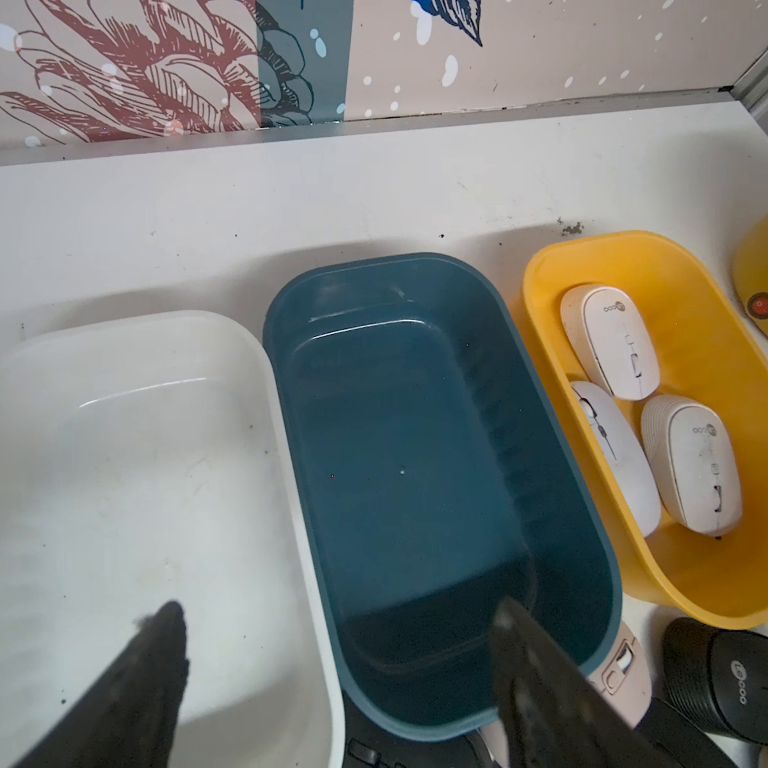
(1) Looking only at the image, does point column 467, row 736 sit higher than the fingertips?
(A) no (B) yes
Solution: A
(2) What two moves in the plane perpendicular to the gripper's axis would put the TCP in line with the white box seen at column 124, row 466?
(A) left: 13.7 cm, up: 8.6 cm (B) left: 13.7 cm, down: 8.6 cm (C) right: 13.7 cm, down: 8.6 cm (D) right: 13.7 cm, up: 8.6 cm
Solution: B
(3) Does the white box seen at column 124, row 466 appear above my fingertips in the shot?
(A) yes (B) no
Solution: A
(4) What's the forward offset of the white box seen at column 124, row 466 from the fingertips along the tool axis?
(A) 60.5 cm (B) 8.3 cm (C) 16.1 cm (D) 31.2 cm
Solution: C
